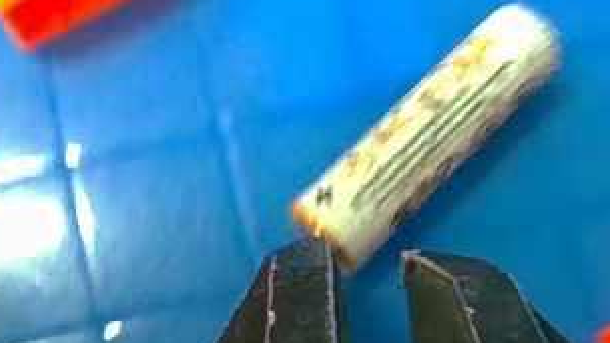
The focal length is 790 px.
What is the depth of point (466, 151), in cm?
11.9
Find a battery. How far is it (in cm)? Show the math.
Location: (424, 139)
Endpoints: (401, 100), (460, 163)
Size in the image = √((460 − 401)² + (163 − 100)²) = 86 px
True size ≈ 1.3 cm
Distance from the camera = focal length × true size / size in the image = 790 × 1.3 / 86 = 11.9 cm
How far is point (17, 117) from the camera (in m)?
0.123
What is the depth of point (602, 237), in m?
0.127
